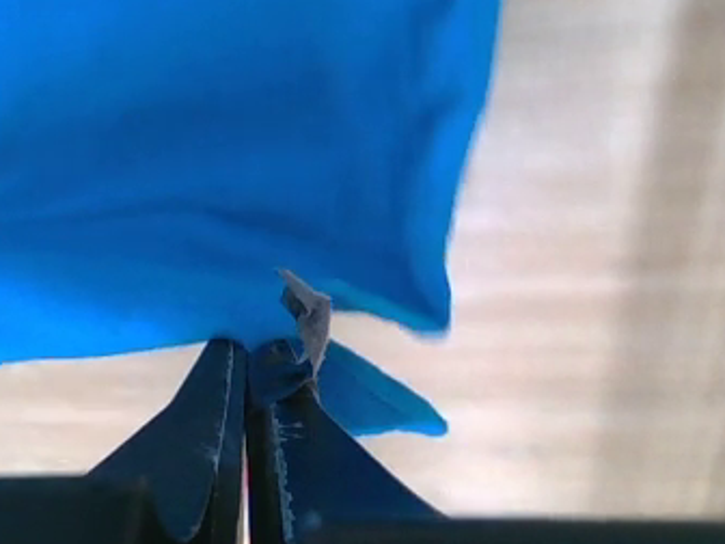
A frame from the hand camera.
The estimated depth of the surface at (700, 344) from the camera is 26.1 cm.
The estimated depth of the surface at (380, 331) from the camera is 27.3 cm.
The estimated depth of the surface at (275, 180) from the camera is 23.2 cm.
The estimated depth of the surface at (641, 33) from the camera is 21.8 cm.
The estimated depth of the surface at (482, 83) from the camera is 20.8 cm.
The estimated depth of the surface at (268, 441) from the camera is 9.5 cm.
